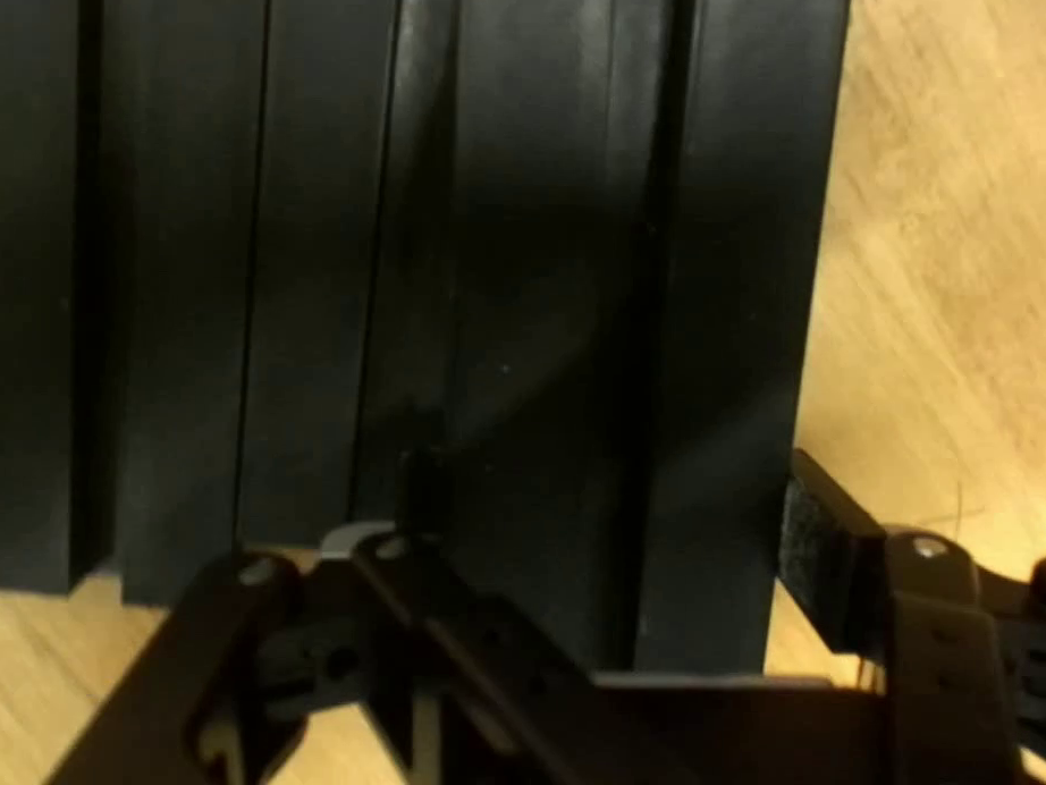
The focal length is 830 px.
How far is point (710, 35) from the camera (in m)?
0.135
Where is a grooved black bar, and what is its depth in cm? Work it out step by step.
Position in the image: (330, 20)
Edge pixels: (256, 249), (373, 259)
Apparent span = sqrt((373 - 256)**2 + (259 - 249)**2) = 117 px
Physical span ~ 2.5 cm
Depth = focal length * physical span / apparent span = 830 * 2.5 / 117 = 17.7 cm
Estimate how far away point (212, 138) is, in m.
0.173
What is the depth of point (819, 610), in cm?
13.8
